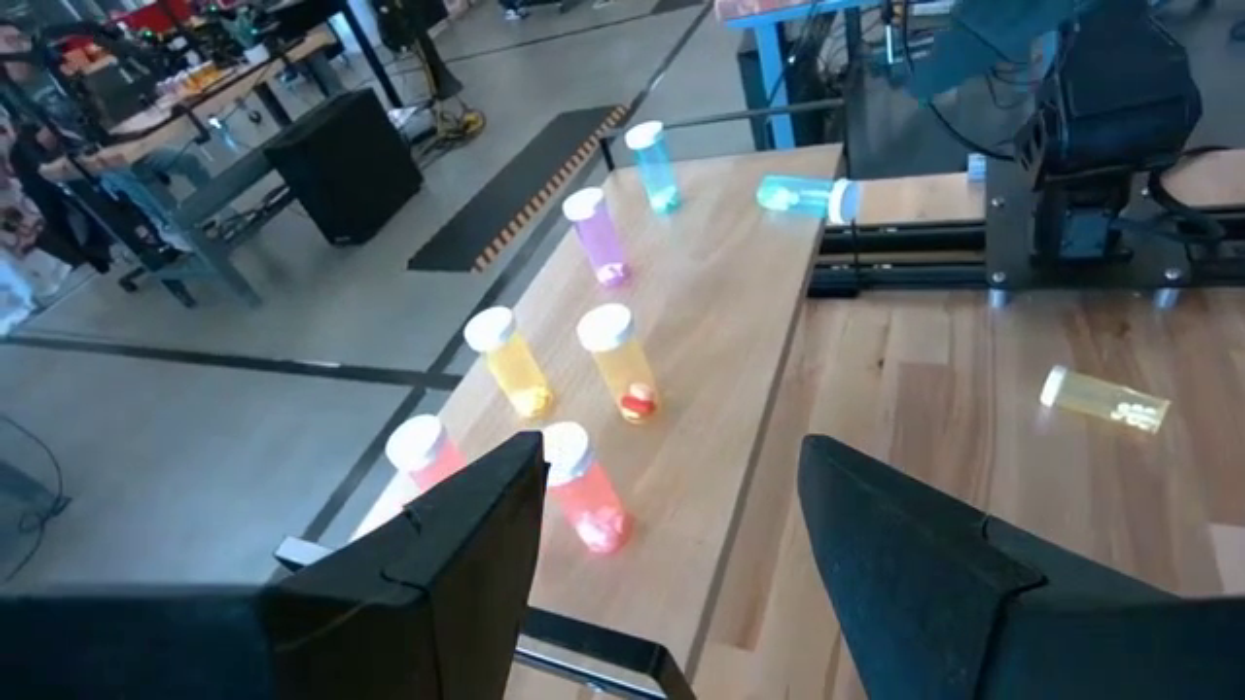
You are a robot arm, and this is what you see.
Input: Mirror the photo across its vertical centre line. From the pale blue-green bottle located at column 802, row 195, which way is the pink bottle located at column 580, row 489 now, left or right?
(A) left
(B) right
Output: B
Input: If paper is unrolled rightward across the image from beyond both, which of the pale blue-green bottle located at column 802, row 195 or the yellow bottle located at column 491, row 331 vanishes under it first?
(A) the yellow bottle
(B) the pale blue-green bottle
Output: A
